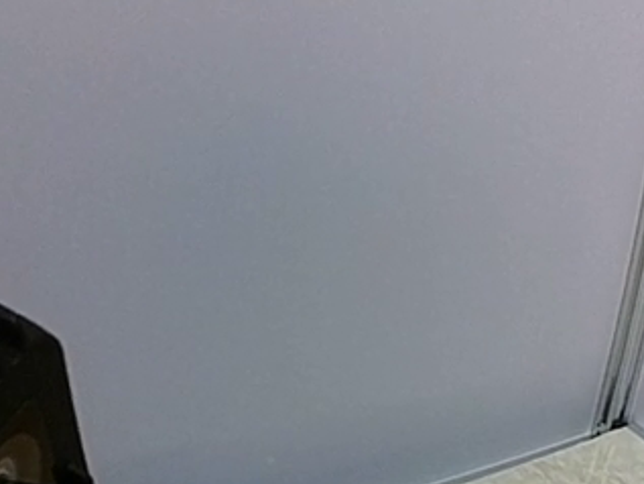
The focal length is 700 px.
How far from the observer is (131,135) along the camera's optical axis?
468 millimetres

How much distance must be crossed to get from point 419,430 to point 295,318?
0.19 m

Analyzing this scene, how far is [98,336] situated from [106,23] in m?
0.23

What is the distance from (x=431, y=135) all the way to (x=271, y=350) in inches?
8.66

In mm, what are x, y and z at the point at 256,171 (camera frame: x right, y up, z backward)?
(-48, 52, -513)

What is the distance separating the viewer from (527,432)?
72.6cm

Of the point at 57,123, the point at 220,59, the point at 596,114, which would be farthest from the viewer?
the point at 596,114

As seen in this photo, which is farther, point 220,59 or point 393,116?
point 393,116

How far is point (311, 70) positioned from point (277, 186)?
9.0cm

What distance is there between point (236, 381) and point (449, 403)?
227mm

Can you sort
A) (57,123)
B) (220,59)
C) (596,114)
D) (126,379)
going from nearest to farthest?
1. (57,123)
2. (220,59)
3. (126,379)
4. (596,114)

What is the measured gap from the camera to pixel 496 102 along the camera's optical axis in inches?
22.71

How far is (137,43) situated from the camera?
0.45 metres

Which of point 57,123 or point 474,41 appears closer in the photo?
point 57,123

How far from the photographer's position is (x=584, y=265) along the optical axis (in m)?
0.68

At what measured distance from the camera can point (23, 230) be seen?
45.6 cm

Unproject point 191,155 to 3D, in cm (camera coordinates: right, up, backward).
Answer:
(-9.3, 6.2, -49.0)

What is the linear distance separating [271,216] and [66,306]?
0.551 ft

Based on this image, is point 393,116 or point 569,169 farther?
point 569,169

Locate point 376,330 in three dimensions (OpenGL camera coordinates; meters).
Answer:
(0.048, -0.077, -0.600)

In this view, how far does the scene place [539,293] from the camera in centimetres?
66.8

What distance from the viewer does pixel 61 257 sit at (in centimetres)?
47.2

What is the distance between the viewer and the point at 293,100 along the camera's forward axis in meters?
0.51
